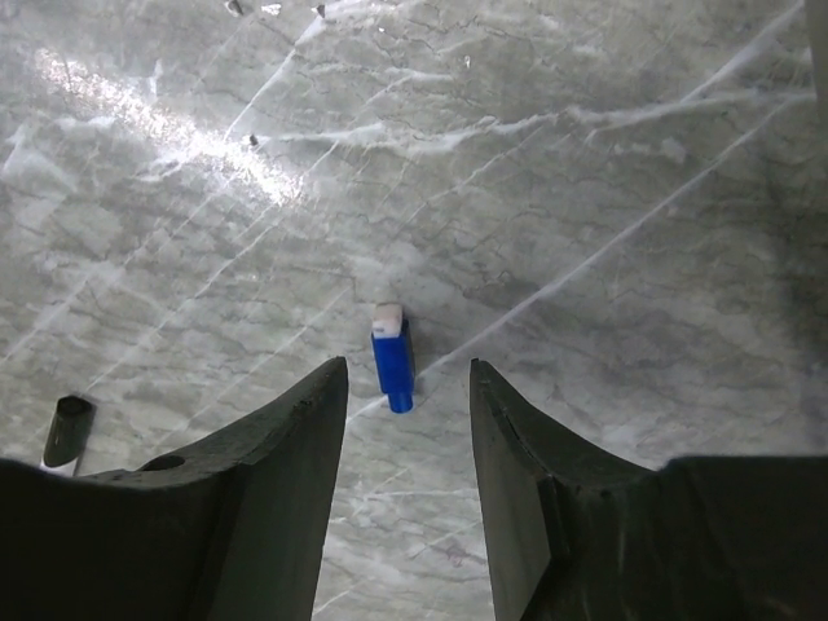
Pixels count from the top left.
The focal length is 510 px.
The TCP must translate sideways to align with the small blue pen cap near x=390, y=326, by 0.6 centimetres to the left.
Counting only the direction the gripper points, the small blue pen cap near x=390, y=326 is ahead of the jaw tips by 2.3 centimetres.
